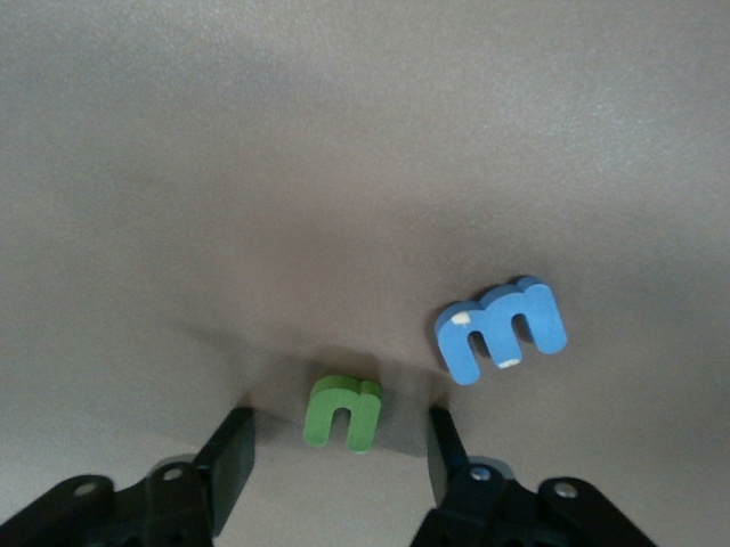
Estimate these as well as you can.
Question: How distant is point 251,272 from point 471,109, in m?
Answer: Around 0.078 metres

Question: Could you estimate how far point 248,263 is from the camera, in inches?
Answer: Around 5.2 inches

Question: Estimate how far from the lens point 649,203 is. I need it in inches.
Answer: Around 4.9 inches

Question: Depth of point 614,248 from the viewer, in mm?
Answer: Around 130 millimetres

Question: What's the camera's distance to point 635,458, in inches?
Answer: Around 6.1 inches

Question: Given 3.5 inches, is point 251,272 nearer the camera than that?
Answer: No

